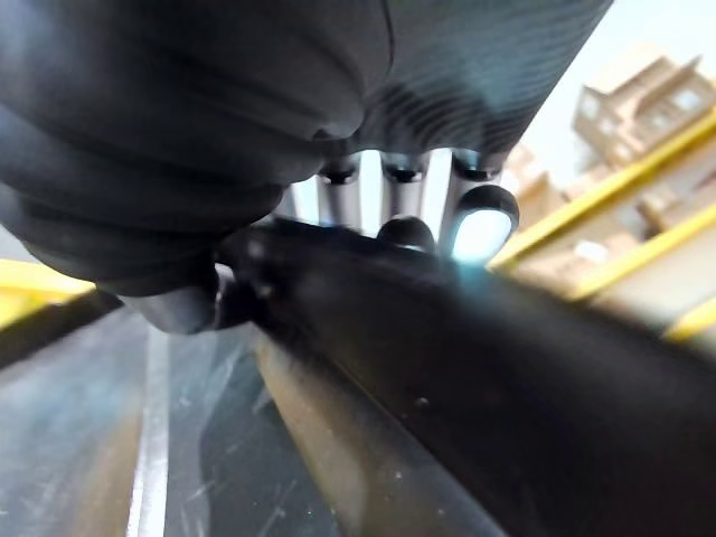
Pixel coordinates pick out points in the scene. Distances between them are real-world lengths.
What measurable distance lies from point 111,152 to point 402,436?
0.201 ft

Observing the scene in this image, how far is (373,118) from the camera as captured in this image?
0.287 ft

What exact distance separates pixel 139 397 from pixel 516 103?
0.506 feet

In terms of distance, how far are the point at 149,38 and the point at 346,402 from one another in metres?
0.060

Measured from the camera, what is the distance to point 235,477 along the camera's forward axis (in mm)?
77

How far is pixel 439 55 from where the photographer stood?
68 millimetres

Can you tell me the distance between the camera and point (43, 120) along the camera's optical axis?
46 mm

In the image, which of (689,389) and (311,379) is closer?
(689,389)

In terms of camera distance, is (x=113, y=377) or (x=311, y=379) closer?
(x=311, y=379)

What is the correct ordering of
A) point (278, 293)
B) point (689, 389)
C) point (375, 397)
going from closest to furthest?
point (689, 389), point (375, 397), point (278, 293)

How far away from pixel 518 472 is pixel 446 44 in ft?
0.240

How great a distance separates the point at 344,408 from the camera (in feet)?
0.204

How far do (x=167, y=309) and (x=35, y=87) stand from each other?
0.052m

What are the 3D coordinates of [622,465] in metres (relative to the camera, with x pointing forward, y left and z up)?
(0.037, -0.030, -0.020)

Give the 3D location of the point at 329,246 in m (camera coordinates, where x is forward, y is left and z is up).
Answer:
(0.077, 0.005, 0.008)

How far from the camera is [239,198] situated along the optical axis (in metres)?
0.064

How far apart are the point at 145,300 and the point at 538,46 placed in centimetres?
10.2

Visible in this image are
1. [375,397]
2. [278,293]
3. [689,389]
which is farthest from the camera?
[278,293]

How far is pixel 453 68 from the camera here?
2.87 inches

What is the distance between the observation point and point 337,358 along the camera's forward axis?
0.067 metres

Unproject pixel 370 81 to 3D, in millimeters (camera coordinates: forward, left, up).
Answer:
(63, -4, 37)

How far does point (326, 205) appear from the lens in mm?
139

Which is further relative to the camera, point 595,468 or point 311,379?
point 311,379
